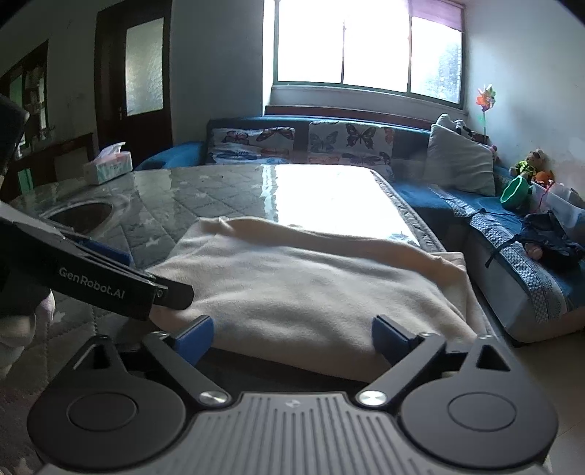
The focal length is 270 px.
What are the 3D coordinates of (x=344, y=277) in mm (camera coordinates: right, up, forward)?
(38, -18, 198)

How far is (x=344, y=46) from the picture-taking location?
6.859ft

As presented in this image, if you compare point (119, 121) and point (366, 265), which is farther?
point (119, 121)

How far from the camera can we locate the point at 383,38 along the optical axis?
198.8cm

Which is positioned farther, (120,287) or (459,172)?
(459,172)

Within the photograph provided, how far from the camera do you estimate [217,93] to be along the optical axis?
1780 mm

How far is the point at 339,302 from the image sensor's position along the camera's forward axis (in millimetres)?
169

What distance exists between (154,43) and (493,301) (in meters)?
3.296

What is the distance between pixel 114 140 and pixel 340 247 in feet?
9.373

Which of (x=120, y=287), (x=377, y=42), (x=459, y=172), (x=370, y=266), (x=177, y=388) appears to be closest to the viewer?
(x=177, y=388)

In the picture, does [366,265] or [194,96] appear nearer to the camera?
[366,265]

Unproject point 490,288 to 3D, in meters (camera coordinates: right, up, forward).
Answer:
(0.983, -0.178, 1.077)

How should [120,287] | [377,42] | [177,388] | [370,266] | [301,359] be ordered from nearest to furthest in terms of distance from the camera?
1. [177,388]
2. [120,287]
3. [301,359]
4. [370,266]
5. [377,42]

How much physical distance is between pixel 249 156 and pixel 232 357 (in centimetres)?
170.6

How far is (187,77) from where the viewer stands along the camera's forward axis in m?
1.702

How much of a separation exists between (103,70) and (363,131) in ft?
8.072

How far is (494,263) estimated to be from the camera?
1.055m

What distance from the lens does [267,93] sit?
6.647 feet

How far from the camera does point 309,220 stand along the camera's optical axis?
348 mm

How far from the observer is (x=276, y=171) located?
55.4 centimetres

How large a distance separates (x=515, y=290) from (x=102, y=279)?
132.0 centimetres

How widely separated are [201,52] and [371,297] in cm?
226.6

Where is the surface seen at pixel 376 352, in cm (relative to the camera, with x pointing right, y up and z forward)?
(4.5, -5.4, 13.4)
